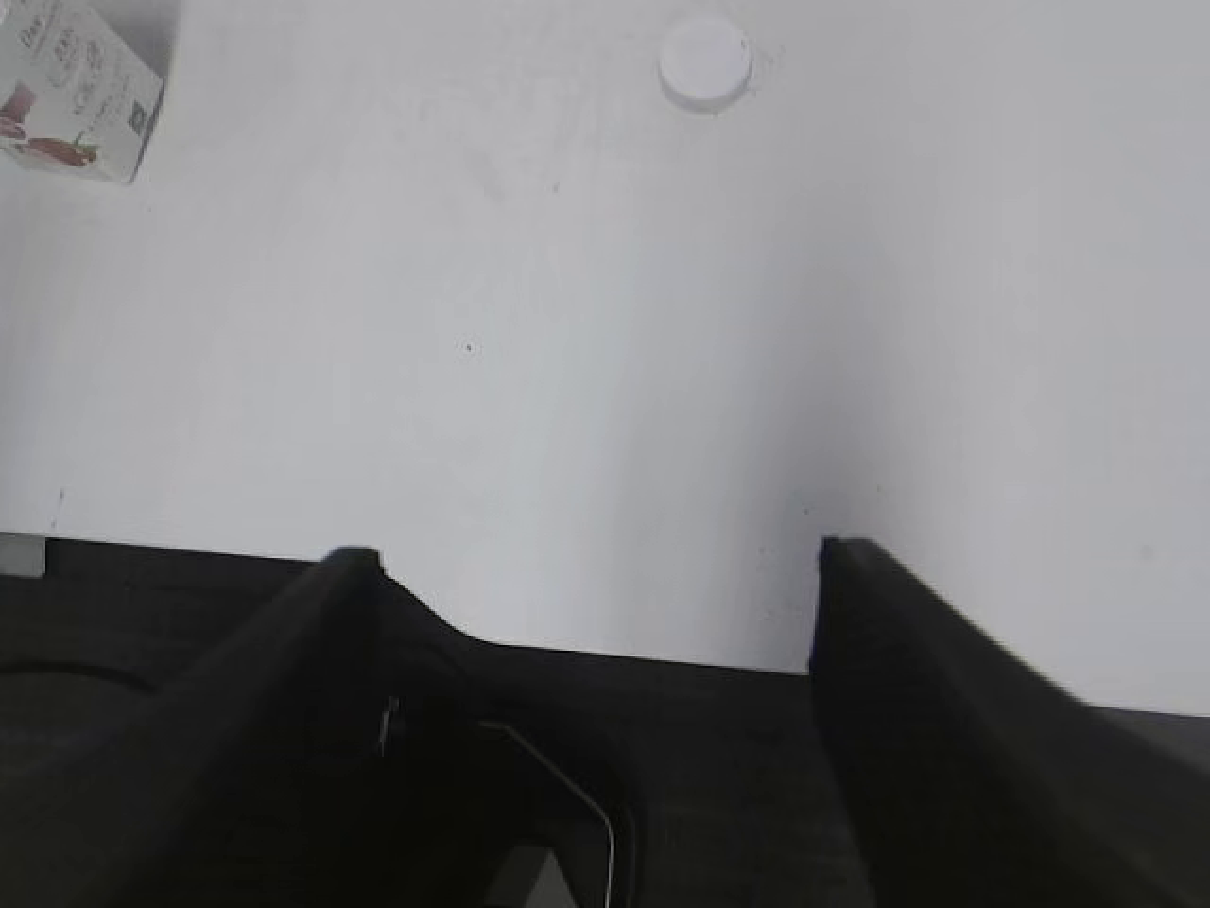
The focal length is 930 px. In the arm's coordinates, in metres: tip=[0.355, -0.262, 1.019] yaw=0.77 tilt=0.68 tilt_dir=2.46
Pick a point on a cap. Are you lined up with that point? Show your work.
Cap: pixel (706, 63)
Going straight down, the gripper lands at: (648, 641)
Offset right in the image ≈ 0.031 m
Offset up in the image ≈ 0.242 m
Image right, in the arm's axes = (cos(yaw), sin(yaw)) = (cos(0.77), sin(0.77)) = (0.718, 0.696)
Image up, in the arm's axes = (-sin(yaw), cos(yaw)) = (-0.696, 0.718)
Move = offset right * image right + offset up * image up = 0.031 * (0.718, 0.696) + 0.242 * (-0.696, 0.718) = (-0.146, 0.195) m
Goal = tip + move = (0.355, -0.262) + (-0.146, 0.195) = (0.209, -0.067) m
Distance to move = sqrt((-0.146)^2 + 0.195^2) = 0.244 m
Lined up (within 0.02 m)? 0.244 >= 0.02, so no
